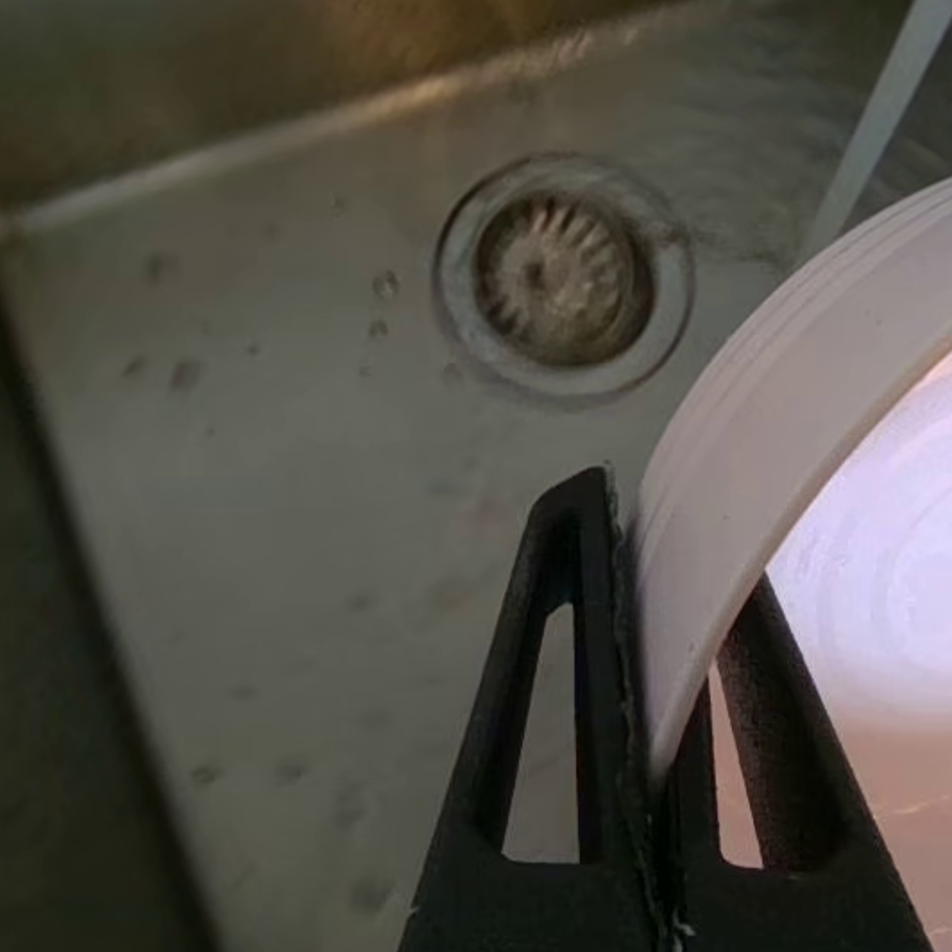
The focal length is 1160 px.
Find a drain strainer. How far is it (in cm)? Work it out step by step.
Location: (561, 247)
Opposite edges: (435, 276), (689, 276)
Size in the image = 689 − 435 = 254 px
True size ≈ 11.6 cm
Depth = focal length × true size ÷ size in the image = 1160 × 11.6 ÷ 254 = 53.0 cm
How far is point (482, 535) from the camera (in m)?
0.507
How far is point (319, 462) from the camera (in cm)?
50.8
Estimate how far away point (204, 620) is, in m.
0.495
